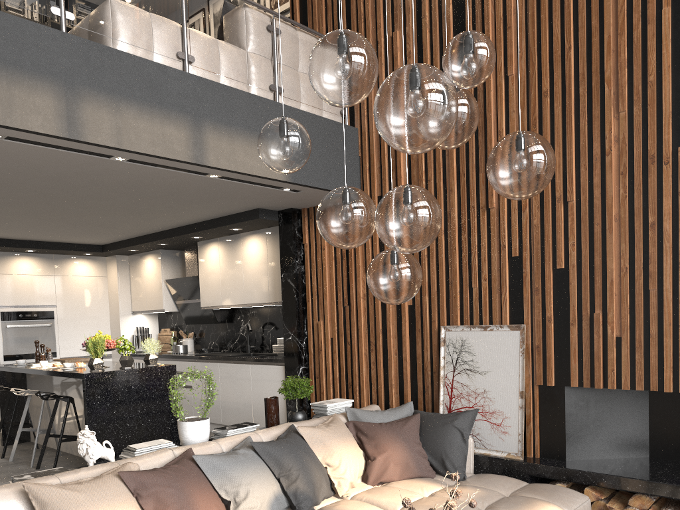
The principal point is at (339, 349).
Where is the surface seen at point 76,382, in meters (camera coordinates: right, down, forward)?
(-2.64, 0.33, 5.82)

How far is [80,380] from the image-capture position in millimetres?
5770

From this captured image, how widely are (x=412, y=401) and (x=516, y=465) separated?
950 millimetres

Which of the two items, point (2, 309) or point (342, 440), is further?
point (2, 309)

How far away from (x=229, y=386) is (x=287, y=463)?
319 centimetres

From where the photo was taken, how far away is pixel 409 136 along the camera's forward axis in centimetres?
157

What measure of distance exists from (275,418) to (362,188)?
227 centimetres

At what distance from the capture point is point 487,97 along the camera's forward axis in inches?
171

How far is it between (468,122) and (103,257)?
7308 millimetres

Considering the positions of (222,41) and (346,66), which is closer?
(346,66)

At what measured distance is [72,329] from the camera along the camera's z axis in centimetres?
805

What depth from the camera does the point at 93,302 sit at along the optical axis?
8.27m

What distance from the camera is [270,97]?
4619 mm

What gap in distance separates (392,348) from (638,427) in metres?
2.02

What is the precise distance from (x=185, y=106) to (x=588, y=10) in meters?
2.77

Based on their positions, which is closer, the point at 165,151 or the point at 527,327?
the point at 165,151

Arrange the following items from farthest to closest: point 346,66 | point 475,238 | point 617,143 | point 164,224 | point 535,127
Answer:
point 164,224, point 475,238, point 535,127, point 617,143, point 346,66

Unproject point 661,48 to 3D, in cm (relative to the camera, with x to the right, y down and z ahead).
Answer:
(200, -187, 360)

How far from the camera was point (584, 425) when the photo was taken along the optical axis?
4192mm

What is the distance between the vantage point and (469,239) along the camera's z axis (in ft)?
15.0

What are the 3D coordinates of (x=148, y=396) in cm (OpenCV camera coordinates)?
(-180, 44, 547)

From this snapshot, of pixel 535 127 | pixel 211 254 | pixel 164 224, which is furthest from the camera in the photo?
pixel 211 254

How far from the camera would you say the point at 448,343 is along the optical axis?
186 inches
